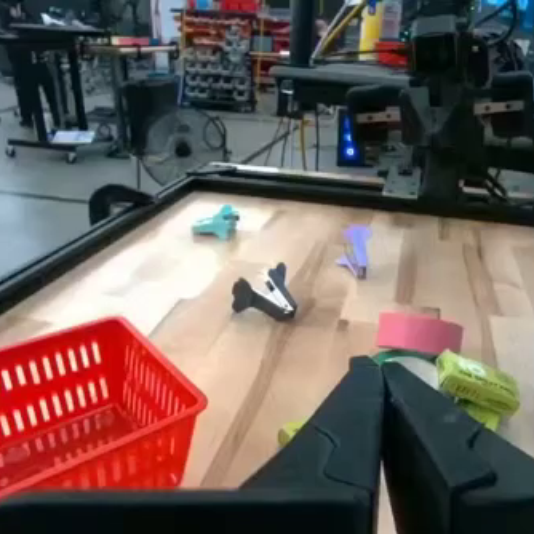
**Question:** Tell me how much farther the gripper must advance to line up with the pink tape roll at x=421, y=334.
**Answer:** 221 mm

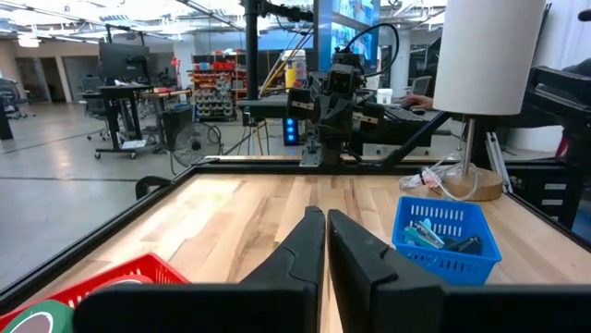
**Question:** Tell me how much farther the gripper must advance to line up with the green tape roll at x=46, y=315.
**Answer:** 104 mm

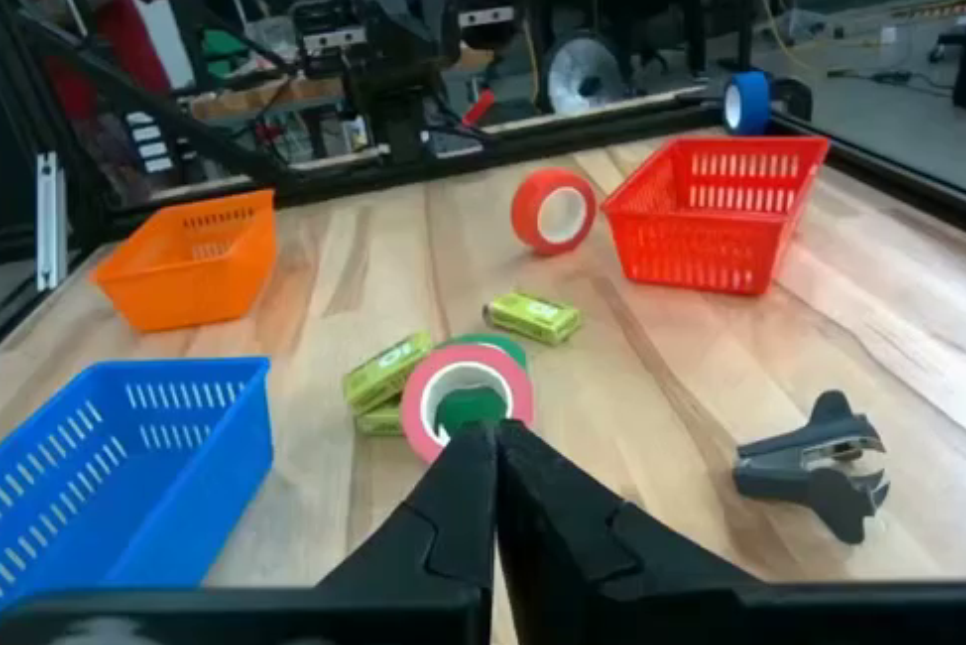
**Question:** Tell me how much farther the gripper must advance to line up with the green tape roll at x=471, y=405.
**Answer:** 193 mm

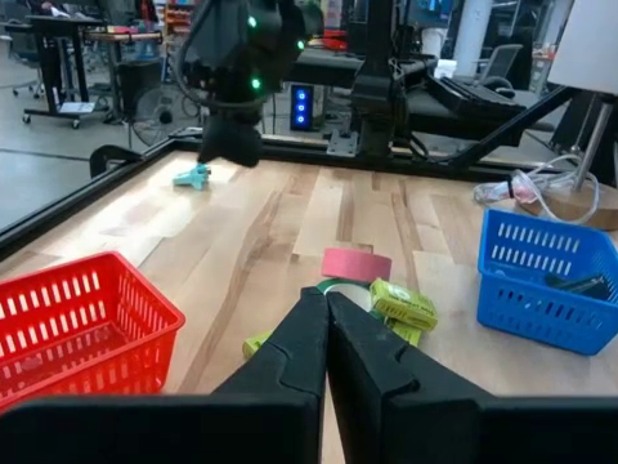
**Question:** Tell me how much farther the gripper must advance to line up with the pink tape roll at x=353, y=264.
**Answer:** 222 mm

